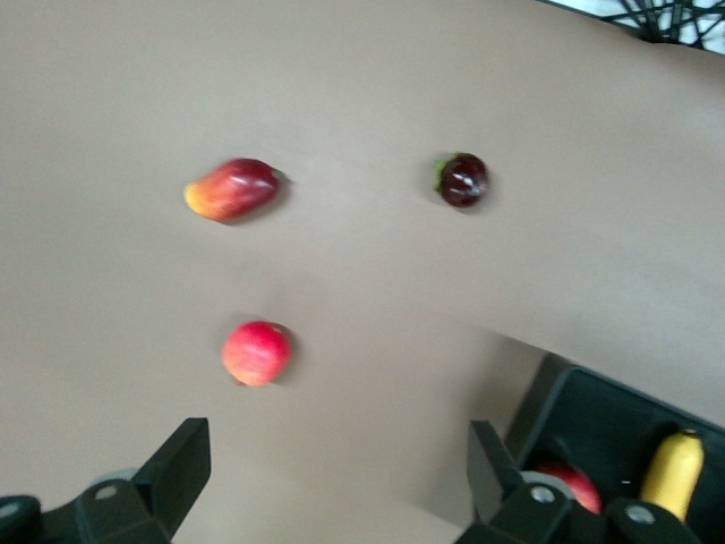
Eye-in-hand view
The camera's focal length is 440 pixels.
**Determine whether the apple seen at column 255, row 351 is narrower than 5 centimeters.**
No

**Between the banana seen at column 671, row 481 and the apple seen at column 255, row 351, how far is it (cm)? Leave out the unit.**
48.8

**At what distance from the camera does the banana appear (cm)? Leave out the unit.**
47.8

